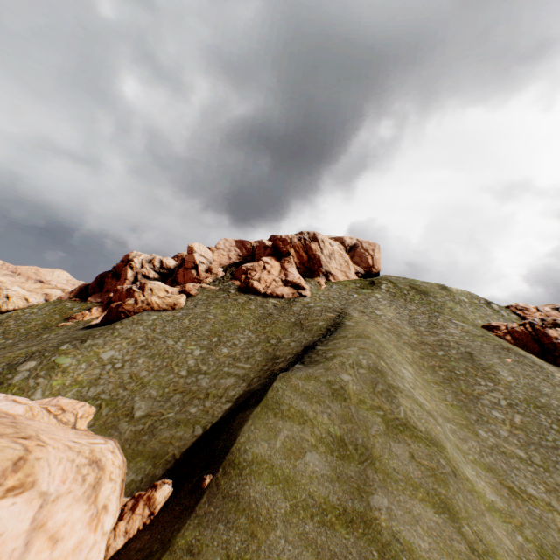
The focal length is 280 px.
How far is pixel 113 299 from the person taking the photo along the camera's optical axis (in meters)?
48.1

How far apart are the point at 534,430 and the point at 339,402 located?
15.7 m

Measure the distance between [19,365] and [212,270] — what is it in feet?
111

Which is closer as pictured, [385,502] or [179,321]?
[385,502]

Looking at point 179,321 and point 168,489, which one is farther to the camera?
point 179,321

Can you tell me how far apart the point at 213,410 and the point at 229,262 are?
4311cm

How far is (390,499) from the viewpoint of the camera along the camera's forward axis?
429 inches

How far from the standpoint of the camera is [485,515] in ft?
40.1

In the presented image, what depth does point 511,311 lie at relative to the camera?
55.9m

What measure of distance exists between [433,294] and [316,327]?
108 feet

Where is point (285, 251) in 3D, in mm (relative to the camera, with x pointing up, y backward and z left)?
(5754, -56656, -1151)

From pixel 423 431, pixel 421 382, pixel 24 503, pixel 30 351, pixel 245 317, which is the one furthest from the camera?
pixel 245 317

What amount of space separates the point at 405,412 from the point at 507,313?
54.0 meters

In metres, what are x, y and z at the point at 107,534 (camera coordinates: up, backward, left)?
(-9.39, -10.34, 6.38)

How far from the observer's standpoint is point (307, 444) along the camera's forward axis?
12977 millimetres

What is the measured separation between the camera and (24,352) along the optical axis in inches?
1158

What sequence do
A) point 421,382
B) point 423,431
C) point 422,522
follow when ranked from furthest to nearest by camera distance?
1. point 421,382
2. point 423,431
3. point 422,522

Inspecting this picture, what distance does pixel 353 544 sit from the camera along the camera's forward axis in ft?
30.1

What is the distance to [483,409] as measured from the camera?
21953 mm

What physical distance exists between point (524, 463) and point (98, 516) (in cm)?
2279

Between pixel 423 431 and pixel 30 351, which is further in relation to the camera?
pixel 30 351

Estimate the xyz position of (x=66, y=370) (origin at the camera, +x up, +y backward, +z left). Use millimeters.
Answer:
(-8349, -25812, 19642)

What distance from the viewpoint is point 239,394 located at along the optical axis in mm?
22766
